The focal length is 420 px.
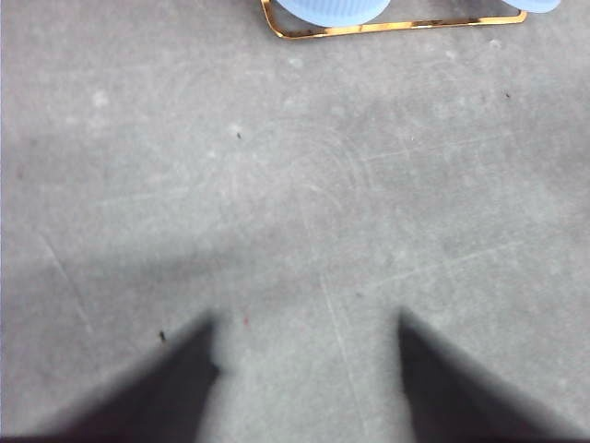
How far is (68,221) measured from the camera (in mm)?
222

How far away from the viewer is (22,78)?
23.6cm

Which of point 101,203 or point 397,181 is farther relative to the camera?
point 397,181

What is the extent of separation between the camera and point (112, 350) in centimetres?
21.1

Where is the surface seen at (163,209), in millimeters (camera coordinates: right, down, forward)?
(-81, -7, 237)

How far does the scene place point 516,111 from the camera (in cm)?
33.1

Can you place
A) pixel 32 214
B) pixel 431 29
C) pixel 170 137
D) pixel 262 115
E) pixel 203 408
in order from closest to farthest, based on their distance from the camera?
pixel 203 408
pixel 32 214
pixel 170 137
pixel 262 115
pixel 431 29

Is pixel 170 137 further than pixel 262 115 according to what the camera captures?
No

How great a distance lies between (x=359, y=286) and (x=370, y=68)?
0.159 meters

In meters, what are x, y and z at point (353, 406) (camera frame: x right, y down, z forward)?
(0.026, 0.103, 0.235)

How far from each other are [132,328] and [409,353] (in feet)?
0.545

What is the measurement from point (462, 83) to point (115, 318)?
28.9 cm

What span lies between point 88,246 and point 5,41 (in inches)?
5.17

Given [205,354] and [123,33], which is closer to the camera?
[205,354]

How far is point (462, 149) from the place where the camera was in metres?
0.306

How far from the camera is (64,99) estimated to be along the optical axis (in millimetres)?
239

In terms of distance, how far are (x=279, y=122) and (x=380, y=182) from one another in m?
0.077

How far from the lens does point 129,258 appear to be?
225 millimetres

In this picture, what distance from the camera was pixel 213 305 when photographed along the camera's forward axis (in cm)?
23.0

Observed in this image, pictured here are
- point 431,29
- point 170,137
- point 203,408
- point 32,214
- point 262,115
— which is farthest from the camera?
point 431,29

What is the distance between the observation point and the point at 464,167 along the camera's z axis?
30.2 centimetres

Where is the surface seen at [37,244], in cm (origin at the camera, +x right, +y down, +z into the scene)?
(-13.8, 1.2, 21.5)

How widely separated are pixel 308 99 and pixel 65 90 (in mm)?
145
